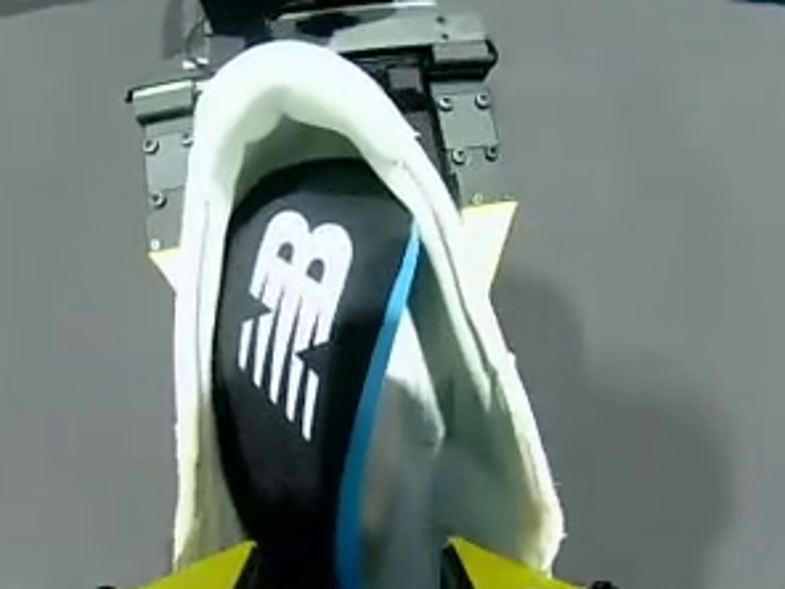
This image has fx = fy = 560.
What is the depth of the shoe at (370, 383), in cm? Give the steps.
Actual span ≈ 8.2 cm
Endpoints: (176, 386), (521, 382)
Span in the image = sqrt((521 - 176)^2 + (386 - 382)^2) = 345 px
Depth = focal length * actual span / span in the image = 560 * 8.2 / 345 = 13.3 cm
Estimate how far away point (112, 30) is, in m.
0.252
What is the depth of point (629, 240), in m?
0.214
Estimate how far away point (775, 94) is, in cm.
21.8
